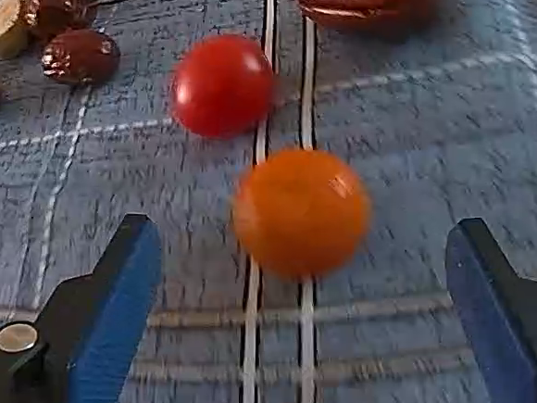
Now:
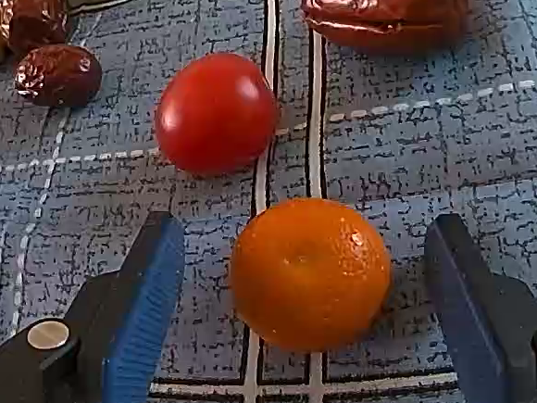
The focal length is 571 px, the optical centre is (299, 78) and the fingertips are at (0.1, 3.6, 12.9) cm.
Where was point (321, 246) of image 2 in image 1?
[311, 195]
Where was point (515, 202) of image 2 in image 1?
[476, 157]
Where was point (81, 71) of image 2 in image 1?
[102, 53]
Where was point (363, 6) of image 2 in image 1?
out of view
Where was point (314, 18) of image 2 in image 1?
[307, 6]
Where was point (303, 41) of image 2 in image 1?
[297, 26]
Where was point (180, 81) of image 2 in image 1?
[190, 60]
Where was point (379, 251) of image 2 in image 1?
[361, 198]
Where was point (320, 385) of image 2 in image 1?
[311, 312]
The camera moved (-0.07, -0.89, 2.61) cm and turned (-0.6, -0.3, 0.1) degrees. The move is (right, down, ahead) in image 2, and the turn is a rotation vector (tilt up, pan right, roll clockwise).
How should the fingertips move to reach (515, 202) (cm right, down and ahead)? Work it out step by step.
In image 1: (476, 157)
Lens distortion: too large to triangulate
Depth by eye ≈ 12.5 cm
Right of the camera ≈ 5.1 cm
Down from the camera ≈ 2.9 cm
From the fingertips = (right, down, depth) − fingertips = (5.1, 2.9, 12.5) − (0.1, 3.6, 12.9) = (5.0, -0.7, -0.4) cm
Between the fingers? maybe
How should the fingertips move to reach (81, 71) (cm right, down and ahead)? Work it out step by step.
In image 1: (102, 53)
Lens distortion: too large to triangulate
Depth by eye ≈ 17.3 cm
Right of the camera ≈ -7.0 cm
Down from the camera ≈ -0.2 cm
From the fingertips = (right, down, depth) − fingertips = (-7.0, -0.2, 17.3) − (0.1, 3.6, 12.9) = (-7.1, -3.8, 4.4) cm
Between the fingers? no
